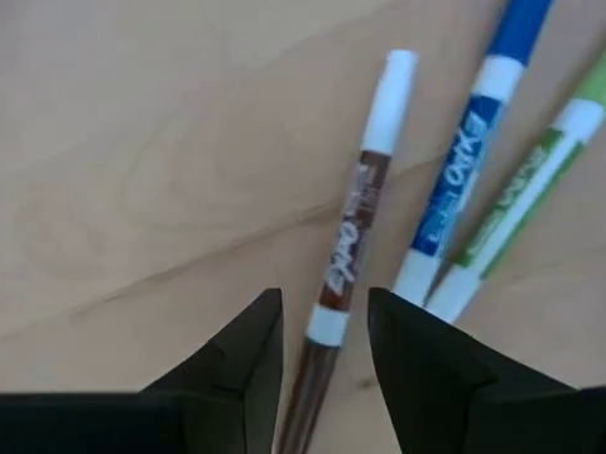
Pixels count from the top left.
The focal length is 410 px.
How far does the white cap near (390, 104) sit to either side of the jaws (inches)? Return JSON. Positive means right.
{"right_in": 0.8}
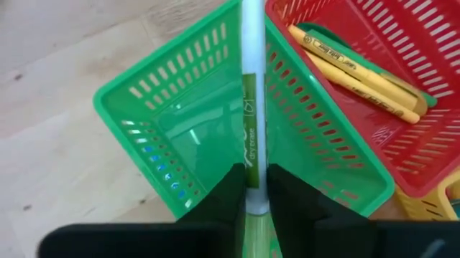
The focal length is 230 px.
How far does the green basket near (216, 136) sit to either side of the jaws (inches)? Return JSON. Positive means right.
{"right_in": -0.9}
